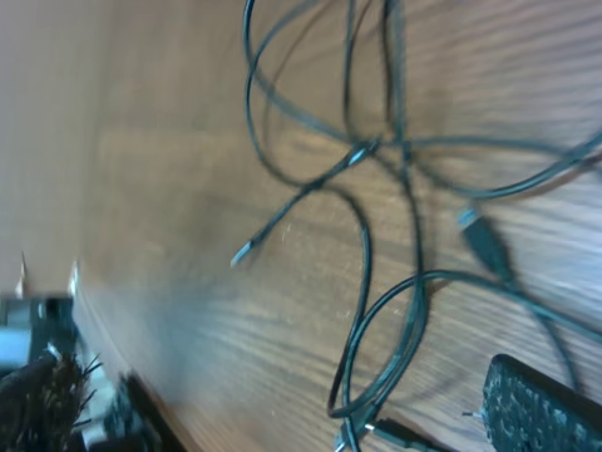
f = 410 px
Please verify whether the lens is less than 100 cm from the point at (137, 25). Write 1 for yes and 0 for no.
1
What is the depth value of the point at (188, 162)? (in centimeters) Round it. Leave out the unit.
53
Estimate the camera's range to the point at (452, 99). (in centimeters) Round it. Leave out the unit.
26
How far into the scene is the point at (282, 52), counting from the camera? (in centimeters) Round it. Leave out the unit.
39
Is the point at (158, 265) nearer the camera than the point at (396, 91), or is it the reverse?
point at (396, 91)
